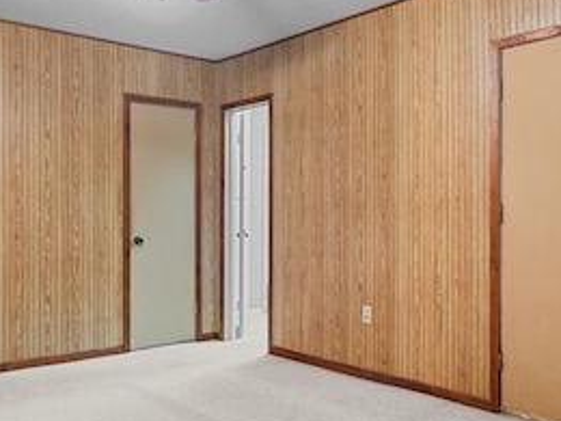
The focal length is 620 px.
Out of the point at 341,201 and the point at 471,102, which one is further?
the point at 341,201

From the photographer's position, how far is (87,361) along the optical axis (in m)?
4.87

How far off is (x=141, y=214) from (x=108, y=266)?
50 cm

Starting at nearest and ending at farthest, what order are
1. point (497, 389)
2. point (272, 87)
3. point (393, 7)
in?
point (497, 389)
point (393, 7)
point (272, 87)

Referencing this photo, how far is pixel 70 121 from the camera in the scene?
486 centimetres

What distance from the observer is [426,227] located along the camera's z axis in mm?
3975

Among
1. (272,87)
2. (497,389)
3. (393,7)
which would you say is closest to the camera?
(497,389)

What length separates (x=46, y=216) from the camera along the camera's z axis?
474 centimetres

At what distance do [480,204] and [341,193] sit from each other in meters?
1.15

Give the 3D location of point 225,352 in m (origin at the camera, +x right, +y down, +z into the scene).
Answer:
(-0.45, 1.17, 5.15)

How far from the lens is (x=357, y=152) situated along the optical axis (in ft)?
14.5

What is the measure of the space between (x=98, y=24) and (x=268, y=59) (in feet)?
4.48

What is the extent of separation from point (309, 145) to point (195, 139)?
1.25 m

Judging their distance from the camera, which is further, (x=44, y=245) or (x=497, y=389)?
(x=44, y=245)

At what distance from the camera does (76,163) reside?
489cm

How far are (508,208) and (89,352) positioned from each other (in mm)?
3330

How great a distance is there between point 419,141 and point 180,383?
225 centimetres

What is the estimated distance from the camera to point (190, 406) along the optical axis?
3.69 meters

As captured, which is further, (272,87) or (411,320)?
(272,87)

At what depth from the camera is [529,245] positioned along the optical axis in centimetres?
340

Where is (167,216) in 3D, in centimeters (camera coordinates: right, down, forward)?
(-97, 5, 538)

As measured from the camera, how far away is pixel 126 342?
5.14m

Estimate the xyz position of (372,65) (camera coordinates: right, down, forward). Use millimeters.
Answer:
(639, -1004, 4307)
